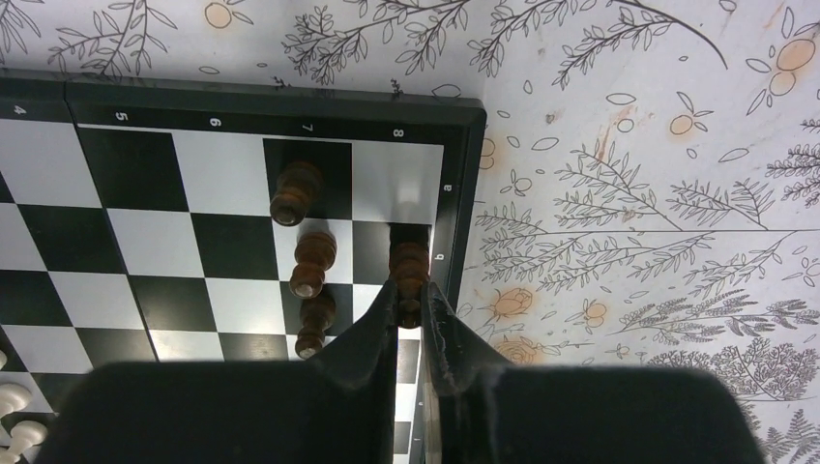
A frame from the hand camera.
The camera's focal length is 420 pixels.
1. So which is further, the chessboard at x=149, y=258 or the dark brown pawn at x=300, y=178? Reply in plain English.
The chessboard, by depth.
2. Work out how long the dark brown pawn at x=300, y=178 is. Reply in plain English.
close to 2.4 cm
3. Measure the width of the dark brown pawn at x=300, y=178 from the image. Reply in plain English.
The dark brown pawn at x=300, y=178: about 1.4 cm.
